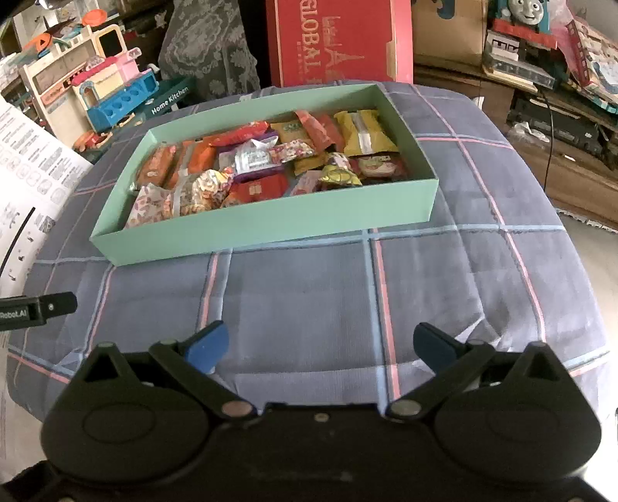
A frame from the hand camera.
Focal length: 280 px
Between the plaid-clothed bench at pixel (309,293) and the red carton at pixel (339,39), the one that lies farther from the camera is the red carton.
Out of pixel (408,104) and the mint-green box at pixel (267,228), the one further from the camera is pixel (408,104).
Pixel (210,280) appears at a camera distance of 27.3 centimetres.
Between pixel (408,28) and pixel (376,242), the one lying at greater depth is pixel (408,28).
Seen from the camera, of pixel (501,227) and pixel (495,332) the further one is pixel (501,227).
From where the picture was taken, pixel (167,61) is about 88.0 centimetres away.
